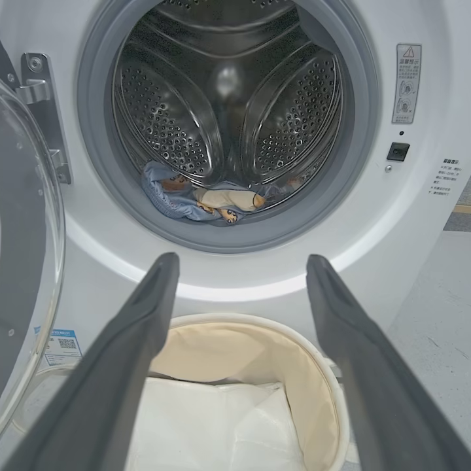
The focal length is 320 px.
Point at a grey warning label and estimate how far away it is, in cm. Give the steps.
Location: (409, 57)
Opposite edges: (404, 123), (409, 44)
Apparent size = √((409 - 404)² + (123 - 44)²) = 79 px
True size ≈ 8.0 cm
Depth = focal length · true size / apparent size = 320 · 8.0 / 79 = 32.4 cm
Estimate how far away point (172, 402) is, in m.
0.470
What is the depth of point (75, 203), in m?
0.395
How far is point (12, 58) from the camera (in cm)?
29.4
